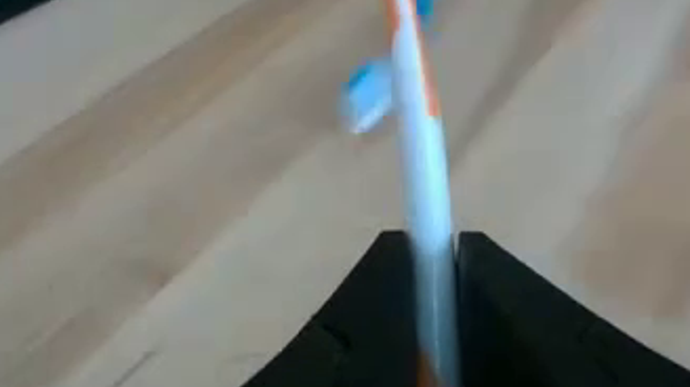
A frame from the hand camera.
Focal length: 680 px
If I'm looking through this camera, how far away is the spot at pixel (177, 144)? A rough figure will do.
239 mm
Find the distance between the spot at pixel (386, 242) and the camera. A rough figure will do.
100 mm
Would the spot at pixel (329, 47) be more than 200 mm from the camera in this shot? Write 1 for yes and 0 for no.
1
Going by depth from the camera, is the spot at pixel (316, 341) the nearer one relative to the spot at pixel (364, 146)? Write 1 for yes and 0 for no.
1
